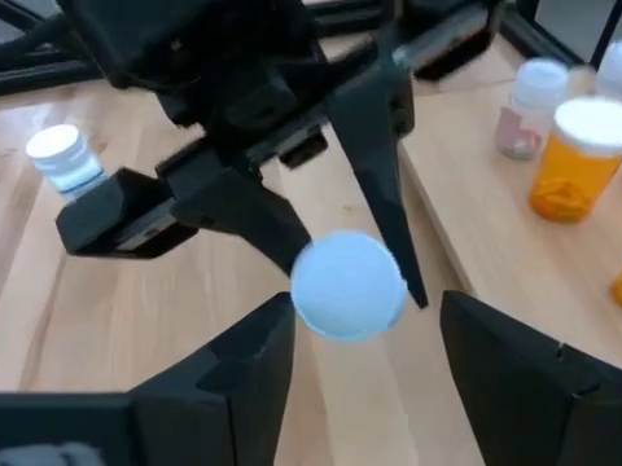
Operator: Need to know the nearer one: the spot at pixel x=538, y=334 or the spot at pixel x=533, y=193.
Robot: the spot at pixel x=538, y=334
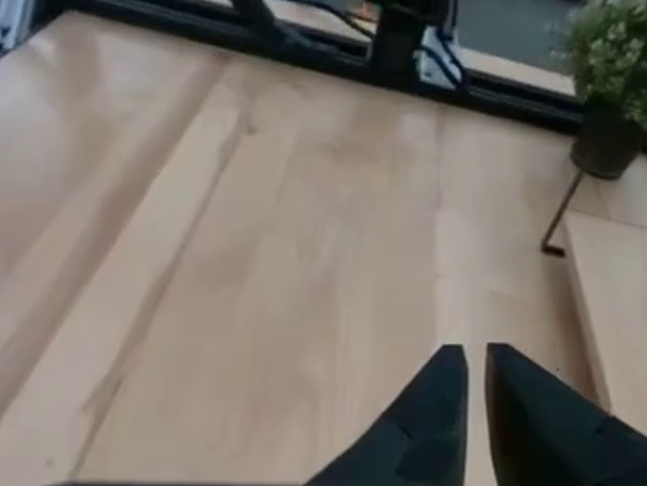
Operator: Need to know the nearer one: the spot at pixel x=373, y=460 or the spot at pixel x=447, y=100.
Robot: the spot at pixel x=373, y=460
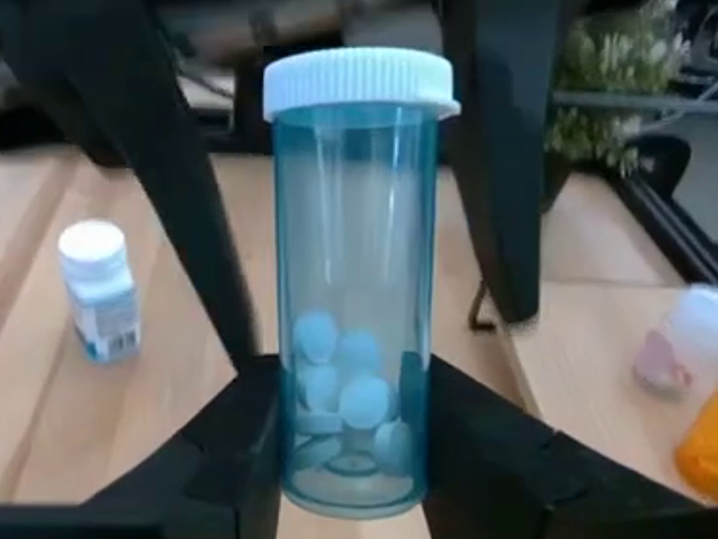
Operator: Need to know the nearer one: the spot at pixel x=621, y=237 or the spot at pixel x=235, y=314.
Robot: the spot at pixel x=235, y=314
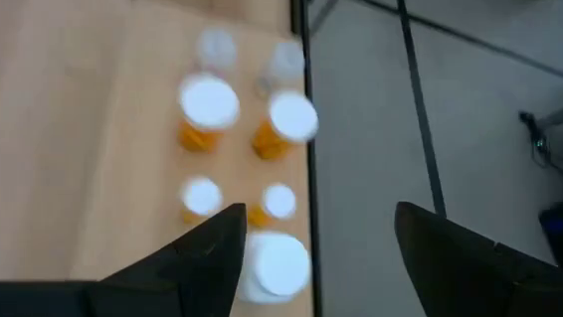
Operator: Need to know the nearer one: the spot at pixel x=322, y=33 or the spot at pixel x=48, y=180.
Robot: the spot at pixel x=48, y=180
